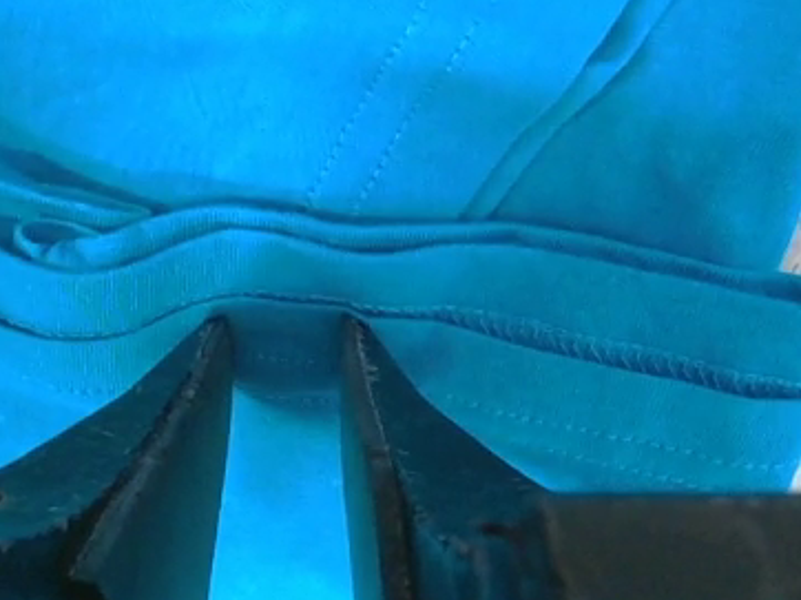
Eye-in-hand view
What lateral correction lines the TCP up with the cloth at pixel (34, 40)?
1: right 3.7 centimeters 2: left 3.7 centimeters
2: left 3.7 centimeters
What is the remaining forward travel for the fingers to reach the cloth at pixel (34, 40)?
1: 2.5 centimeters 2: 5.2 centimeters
1: 2.5 centimeters
